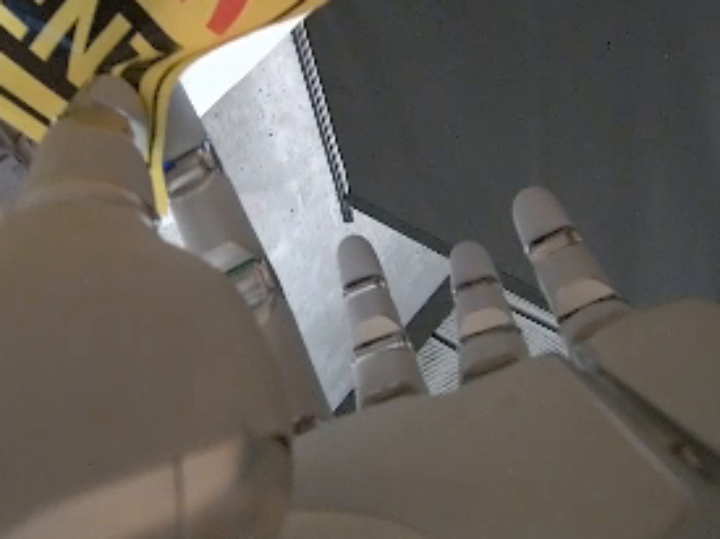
Query: depth of the surface at x=414, y=85
Report lengths in centimeters.
Result: 76.5 centimetres
Query: depth of the surface at x=655, y=181
Report lengths in centimeters.
Result: 60.6 centimetres
Query: depth of the surface at x=404, y=139
Report lengths in centimeters.
Result: 84.7 centimetres
Query: depth of the surface at x=349, y=181
Report lengths in centimeters.
Result: 103.0 centimetres
Query: depth of the surface at x=475, y=231
Report lengths in centimeters.
Result: 86.1 centimetres
